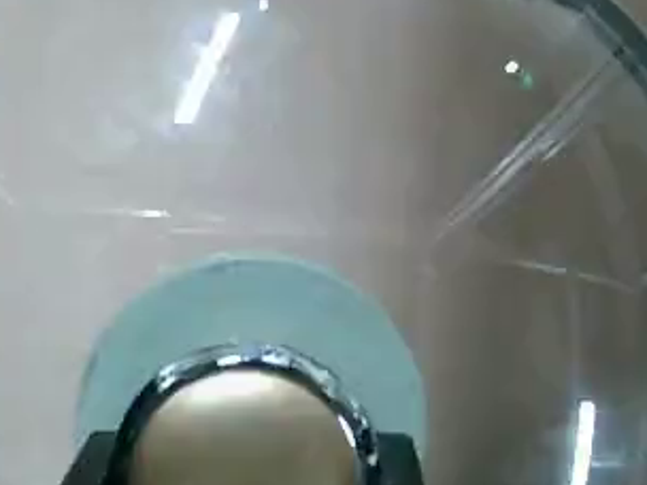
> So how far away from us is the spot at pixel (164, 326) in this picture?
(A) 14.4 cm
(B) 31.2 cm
(A) 14.4 cm
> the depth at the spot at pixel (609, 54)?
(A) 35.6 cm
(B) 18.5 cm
(B) 18.5 cm
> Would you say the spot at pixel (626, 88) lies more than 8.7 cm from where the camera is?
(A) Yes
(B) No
(A) Yes
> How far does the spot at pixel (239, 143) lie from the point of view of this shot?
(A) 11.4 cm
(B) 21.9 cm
(B) 21.9 cm
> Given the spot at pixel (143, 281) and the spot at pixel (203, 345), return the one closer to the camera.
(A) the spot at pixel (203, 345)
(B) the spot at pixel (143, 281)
(A) the spot at pixel (203, 345)
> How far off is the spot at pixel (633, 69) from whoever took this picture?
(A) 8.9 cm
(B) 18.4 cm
(B) 18.4 cm
